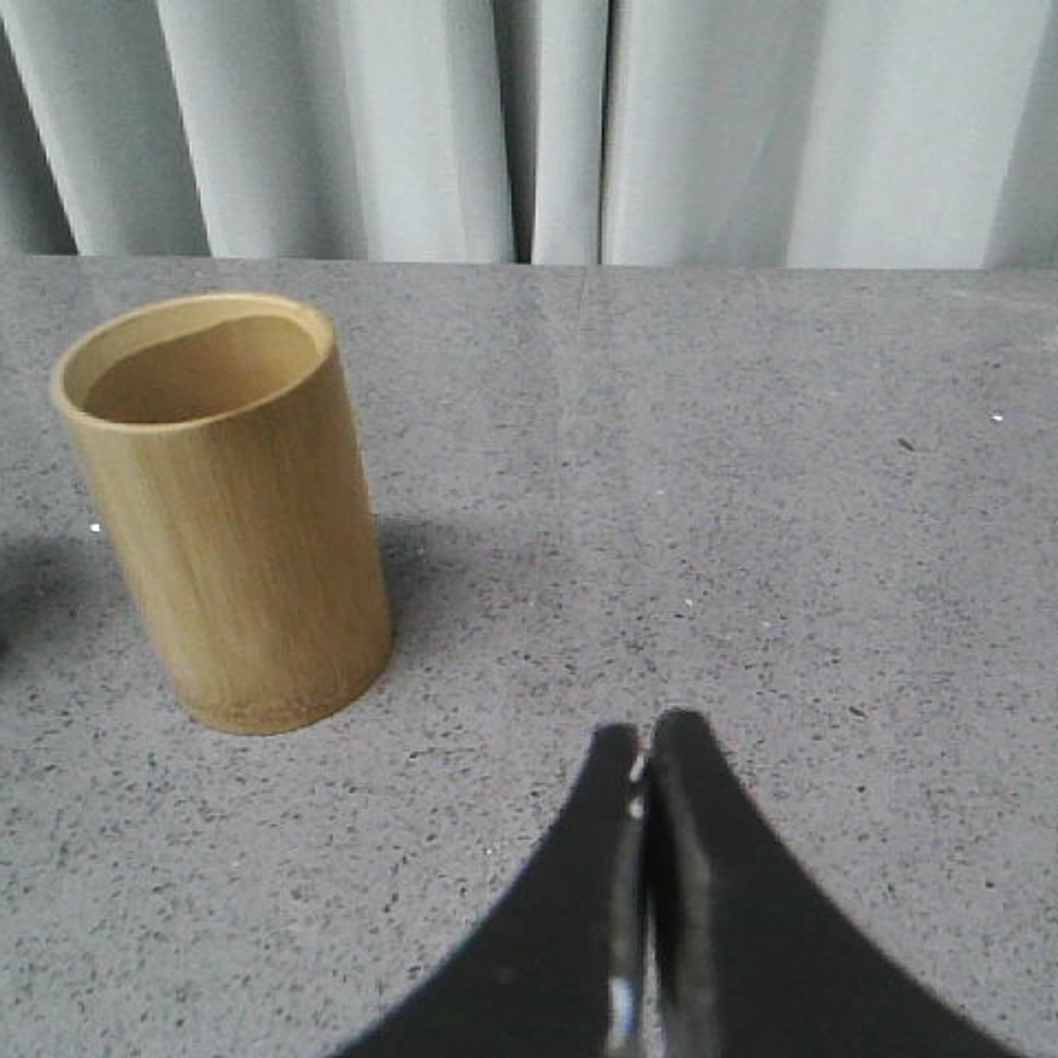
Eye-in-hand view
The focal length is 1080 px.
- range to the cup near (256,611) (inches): 13
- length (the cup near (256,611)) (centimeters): 15
